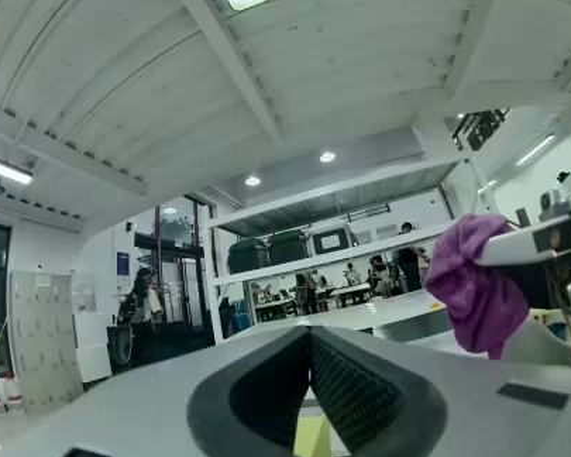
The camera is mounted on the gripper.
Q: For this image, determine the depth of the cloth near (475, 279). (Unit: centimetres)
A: roughly 15.3cm
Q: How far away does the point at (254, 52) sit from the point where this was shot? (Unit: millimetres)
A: roughly 1290mm
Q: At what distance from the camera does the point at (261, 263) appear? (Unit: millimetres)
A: roughly 1530mm
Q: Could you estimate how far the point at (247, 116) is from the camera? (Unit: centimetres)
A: roughly 190.9cm
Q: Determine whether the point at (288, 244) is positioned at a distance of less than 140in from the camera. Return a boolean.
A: true
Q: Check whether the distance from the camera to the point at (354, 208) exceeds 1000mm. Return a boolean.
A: true
